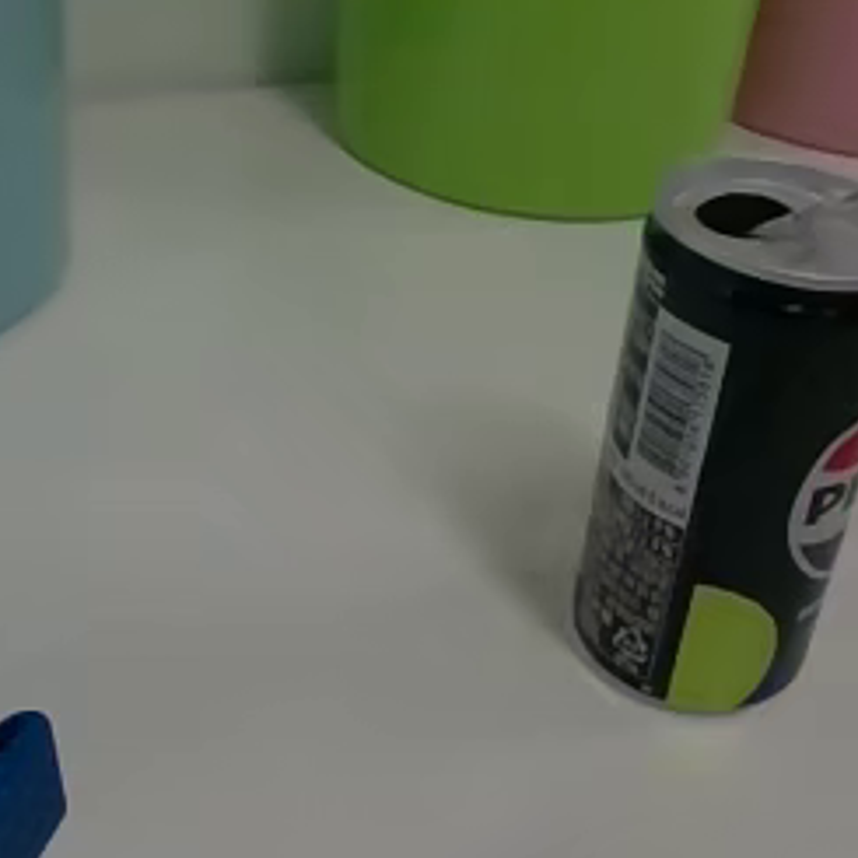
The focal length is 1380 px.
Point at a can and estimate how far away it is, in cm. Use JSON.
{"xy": [758, 358], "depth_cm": 24.4}
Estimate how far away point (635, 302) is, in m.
0.260
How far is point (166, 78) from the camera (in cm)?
52.2
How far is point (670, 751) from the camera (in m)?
0.275
